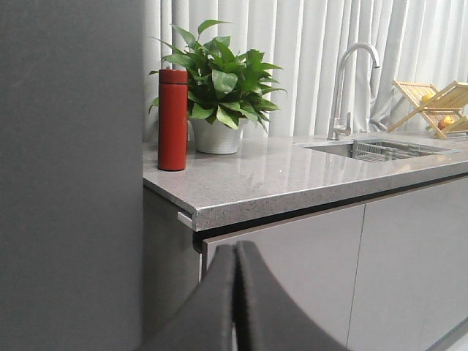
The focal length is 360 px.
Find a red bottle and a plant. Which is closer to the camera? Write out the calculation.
Red bottle: at (172, 80), depth ≈ 84.9 cm
Plant: at (228, 83), depth ≈ 105.0 cm
Comparison: 84.9 < 105.0
Closer: red bottle
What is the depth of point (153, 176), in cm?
84.7
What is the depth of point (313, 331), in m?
0.069
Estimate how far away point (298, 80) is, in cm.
163.7
